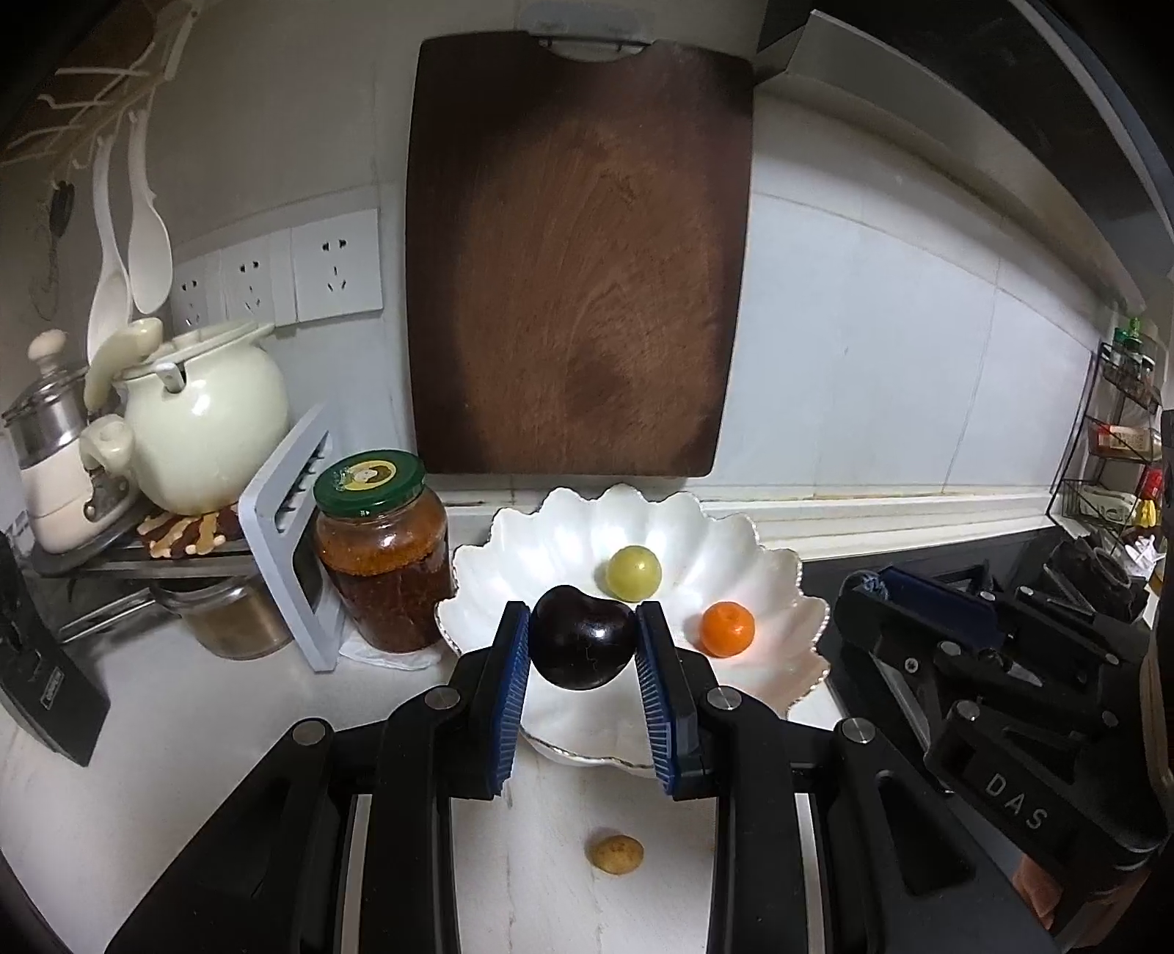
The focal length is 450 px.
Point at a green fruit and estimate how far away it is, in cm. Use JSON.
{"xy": [632, 571], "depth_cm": 37.2}
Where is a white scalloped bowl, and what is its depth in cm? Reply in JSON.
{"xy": [777, 579], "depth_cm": 35.3}
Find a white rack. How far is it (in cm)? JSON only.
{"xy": [284, 553], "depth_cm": 24.7}
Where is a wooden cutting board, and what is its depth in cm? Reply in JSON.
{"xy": [579, 279], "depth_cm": 31.4}
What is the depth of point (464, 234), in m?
0.29
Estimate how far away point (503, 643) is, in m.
0.10
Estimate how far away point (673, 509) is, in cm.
42.8
